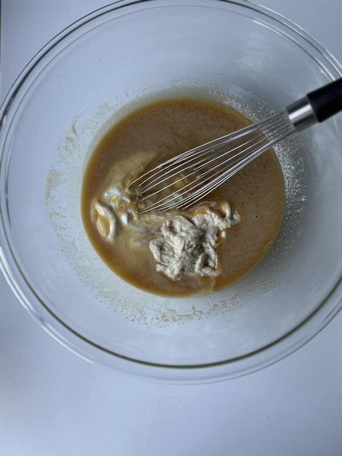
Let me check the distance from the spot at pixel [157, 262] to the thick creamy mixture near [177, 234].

approximately 3.0 cm

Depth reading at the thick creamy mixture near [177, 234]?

approximately 47.6 cm

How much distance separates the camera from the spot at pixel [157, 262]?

approximately 48.9 cm

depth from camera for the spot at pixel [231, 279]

approximately 49.4 cm

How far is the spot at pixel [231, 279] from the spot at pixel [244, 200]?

approximately 6.3 cm

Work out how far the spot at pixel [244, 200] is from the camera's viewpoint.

approximately 48.9 cm

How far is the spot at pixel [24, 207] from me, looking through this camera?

approximately 47.7 cm

